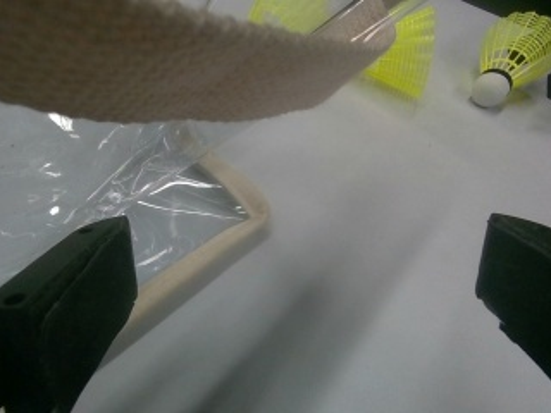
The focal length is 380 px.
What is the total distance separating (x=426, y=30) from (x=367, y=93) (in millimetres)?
56

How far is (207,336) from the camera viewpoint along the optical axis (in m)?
0.14

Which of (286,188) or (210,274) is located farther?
(286,188)

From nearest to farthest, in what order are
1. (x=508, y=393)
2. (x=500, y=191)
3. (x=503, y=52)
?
(x=508, y=393)
(x=500, y=191)
(x=503, y=52)

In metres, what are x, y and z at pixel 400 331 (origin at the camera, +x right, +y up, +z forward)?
(0.052, -0.052, 0.157)

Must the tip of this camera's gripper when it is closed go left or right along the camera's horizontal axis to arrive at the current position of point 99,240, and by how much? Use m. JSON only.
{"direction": "left", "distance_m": 0.042}

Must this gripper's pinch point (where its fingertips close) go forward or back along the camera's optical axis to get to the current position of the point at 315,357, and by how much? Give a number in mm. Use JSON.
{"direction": "forward", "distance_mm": 27}

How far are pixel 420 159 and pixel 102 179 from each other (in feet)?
0.62

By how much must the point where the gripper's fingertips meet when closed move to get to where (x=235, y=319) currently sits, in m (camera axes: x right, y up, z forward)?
(-0.023, -0.036, 0.030)

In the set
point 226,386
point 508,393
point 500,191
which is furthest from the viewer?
point 500,191

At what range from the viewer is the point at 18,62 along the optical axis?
0.126ft

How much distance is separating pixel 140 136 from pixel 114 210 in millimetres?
50

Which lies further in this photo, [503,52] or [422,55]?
[503,52]

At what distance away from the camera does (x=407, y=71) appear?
0.28m

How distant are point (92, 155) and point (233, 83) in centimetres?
14.8

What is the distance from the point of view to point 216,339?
0.14m

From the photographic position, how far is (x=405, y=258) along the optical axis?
183mm

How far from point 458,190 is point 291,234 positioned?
11.8cm

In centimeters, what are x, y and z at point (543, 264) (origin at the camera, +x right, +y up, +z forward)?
(5.3, -1.1, 7.4)

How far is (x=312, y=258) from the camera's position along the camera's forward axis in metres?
0.17

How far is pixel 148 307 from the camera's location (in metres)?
0.13

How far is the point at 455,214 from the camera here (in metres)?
0.21

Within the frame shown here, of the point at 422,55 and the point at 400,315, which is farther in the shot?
the point at 422,55

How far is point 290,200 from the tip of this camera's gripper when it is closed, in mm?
80

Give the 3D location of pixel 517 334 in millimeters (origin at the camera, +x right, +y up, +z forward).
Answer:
(52, -28, 81)

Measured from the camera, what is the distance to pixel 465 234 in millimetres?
204

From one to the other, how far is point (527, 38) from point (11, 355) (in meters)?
0.39
